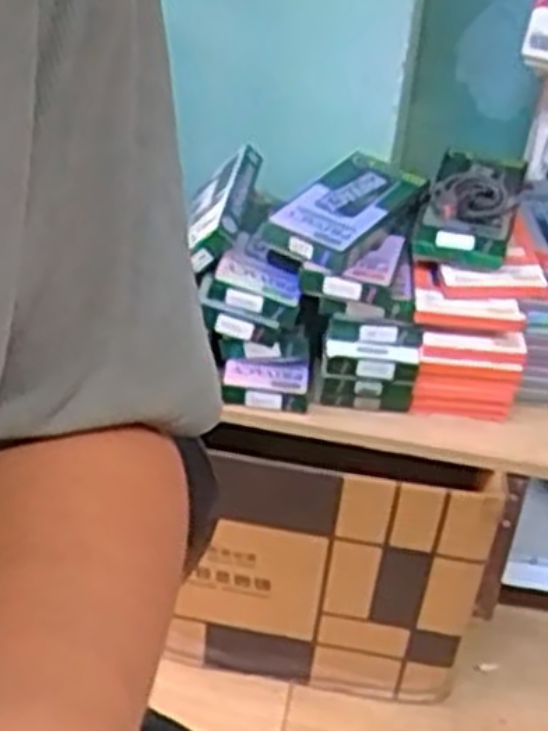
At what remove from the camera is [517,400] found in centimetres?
108.9

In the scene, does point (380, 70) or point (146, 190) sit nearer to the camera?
point (146, 190)

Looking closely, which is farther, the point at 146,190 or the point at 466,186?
the point at 466,186

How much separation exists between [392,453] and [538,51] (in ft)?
1.569

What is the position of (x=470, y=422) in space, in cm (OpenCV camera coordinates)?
(19.5, 5.7, 106.7)

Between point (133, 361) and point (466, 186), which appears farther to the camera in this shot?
point (466, 186)

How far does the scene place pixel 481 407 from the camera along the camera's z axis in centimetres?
108.1

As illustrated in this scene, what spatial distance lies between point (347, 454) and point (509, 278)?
229 millimetres

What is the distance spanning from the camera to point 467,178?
3.849 ft

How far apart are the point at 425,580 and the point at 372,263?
32.6 centimetres

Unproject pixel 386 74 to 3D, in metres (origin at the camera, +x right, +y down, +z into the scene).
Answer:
(0.115, -0.296, 1.146)

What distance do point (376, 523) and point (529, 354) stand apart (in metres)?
0.220

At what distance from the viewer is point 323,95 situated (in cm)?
116.8

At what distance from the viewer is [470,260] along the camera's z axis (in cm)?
104.6

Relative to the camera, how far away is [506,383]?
1064 mm

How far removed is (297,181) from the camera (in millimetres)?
1155

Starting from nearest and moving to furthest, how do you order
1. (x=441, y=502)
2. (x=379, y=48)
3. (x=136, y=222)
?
(x=136, y=222) < (x=441, y=502) < (x=379, y=48)

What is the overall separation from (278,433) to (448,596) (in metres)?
0.245

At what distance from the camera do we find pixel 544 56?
1.212m

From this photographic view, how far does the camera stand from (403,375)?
1045 mm

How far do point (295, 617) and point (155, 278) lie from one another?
0.868m

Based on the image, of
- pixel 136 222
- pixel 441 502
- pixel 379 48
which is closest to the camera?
pixel 136 222

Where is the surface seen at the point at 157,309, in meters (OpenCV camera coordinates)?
(-0.036, -0.017, 0.334)
